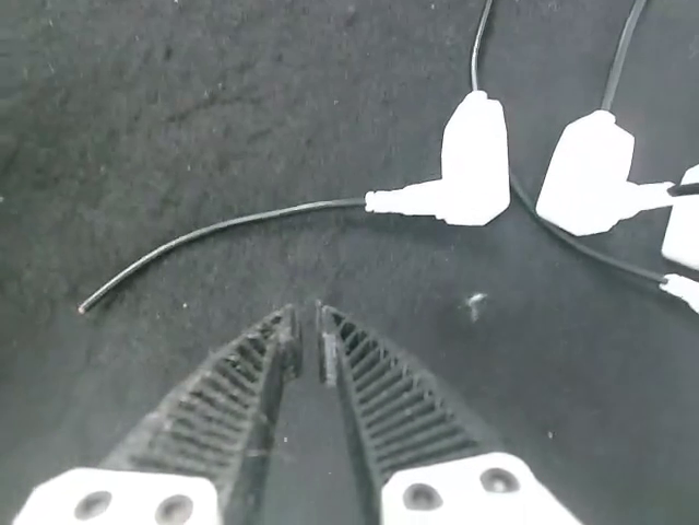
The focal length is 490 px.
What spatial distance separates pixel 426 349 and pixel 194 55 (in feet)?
0.55

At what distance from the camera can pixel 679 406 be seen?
23.7 centimetres

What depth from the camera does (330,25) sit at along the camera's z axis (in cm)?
23.4

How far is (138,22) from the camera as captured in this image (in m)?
0.22

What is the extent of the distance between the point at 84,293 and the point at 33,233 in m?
0.03

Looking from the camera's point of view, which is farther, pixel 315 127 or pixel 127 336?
pixel 315 127

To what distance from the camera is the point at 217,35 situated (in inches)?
8.87

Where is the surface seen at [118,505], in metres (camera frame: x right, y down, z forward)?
(-0.032, 0.035, 0.071)

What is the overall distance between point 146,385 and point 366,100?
0.519ft

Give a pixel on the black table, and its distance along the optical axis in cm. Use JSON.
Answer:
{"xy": [163, 98], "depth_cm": 21.8}

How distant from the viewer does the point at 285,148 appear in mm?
224

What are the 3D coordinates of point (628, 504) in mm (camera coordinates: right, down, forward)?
(131, 114, 227)

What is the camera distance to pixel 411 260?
226 mm

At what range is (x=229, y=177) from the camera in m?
0.22

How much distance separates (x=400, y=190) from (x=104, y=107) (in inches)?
5.25

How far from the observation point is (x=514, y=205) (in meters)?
0.24

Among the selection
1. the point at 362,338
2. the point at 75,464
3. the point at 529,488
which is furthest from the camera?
the point at 75,464
